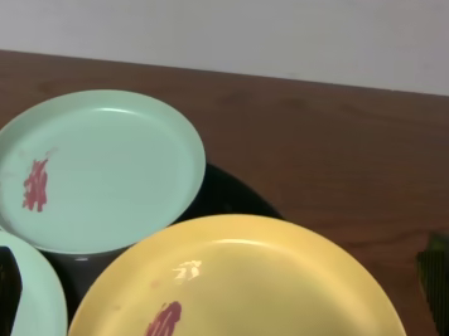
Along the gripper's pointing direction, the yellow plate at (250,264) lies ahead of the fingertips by 0.146 m.
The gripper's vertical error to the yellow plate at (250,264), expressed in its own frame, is 0.136 m down.
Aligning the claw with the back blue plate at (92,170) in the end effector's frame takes 0.102 m to the left and 0.114 m down.
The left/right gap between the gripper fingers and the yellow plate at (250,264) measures 0.028 m to the right.
